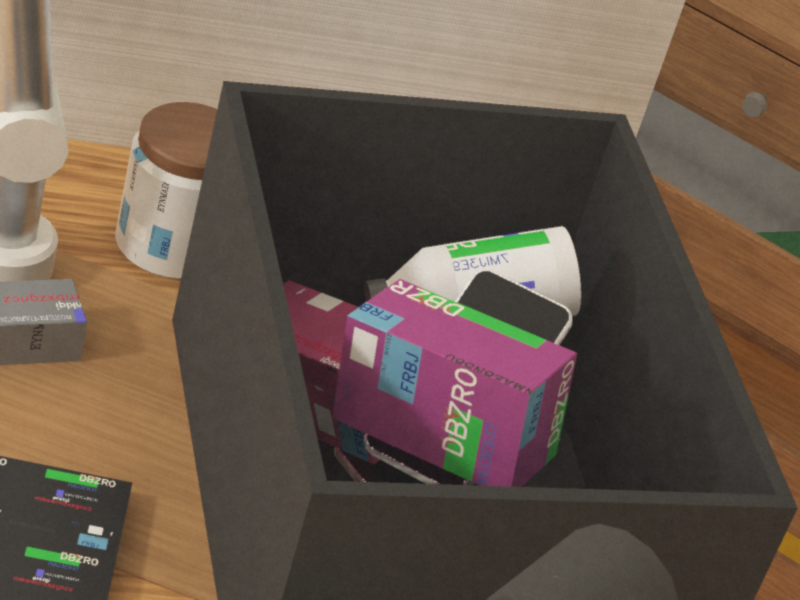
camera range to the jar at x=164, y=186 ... 1.65 m
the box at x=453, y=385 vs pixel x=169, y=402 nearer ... the box at x=453, y=385
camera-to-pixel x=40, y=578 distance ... 1.42 m
